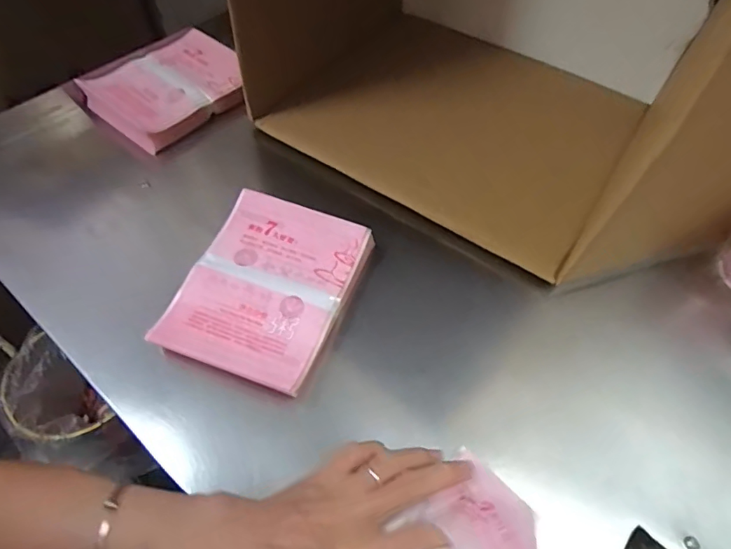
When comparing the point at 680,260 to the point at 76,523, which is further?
the point at 680,260

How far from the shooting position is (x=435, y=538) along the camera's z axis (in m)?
0.304

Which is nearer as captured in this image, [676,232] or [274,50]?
[676,232]

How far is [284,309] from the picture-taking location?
0.392 meters

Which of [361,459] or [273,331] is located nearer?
[361,459]

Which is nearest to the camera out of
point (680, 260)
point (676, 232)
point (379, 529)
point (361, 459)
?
point (379, 529)

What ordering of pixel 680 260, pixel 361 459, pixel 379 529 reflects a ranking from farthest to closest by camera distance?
pixel 680 260, pixel 361 459, pixel 379 529

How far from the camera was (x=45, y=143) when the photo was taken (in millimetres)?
560

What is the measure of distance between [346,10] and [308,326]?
45.6 cm

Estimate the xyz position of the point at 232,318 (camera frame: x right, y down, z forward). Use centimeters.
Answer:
(-10.6, 3.5, 39.1)

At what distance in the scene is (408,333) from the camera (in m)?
0.549

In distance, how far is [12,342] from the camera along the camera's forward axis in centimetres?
94.6

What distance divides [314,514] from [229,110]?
42.9 cm

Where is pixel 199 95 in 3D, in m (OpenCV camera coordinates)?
(-0.180, -0.194, 0.534)

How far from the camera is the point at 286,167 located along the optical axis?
1.724ft

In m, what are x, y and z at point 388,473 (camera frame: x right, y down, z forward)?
(0.016, 0.132, 0.325)

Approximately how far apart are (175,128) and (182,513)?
0.377 meters

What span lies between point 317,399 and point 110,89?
0.413m

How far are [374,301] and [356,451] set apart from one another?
0.213 meters

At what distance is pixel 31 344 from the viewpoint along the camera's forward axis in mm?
855

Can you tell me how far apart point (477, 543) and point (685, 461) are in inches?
10.03

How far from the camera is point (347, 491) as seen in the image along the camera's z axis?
316 mm

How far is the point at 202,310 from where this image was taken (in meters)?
0.392
